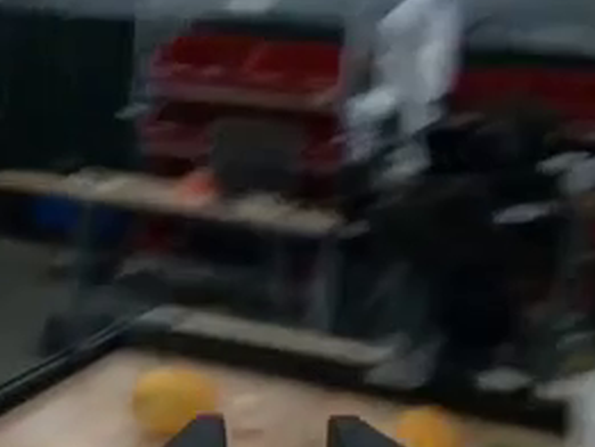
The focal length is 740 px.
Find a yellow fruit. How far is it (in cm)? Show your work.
Position in the image: (176, 395)
Opposite edges: (135, 415), (208, 379)
Size in the image = √((208 − 135)² + (415 − 379)²) = 81 px
Physical size ≈ 6.8 cm
Depth = focal length × physical size ÷ size in the image = 740 × 6.8 ÷ 81 = 62.1 cm
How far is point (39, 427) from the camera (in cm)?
60.8
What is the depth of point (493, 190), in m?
0.57
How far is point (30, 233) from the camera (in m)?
4.44
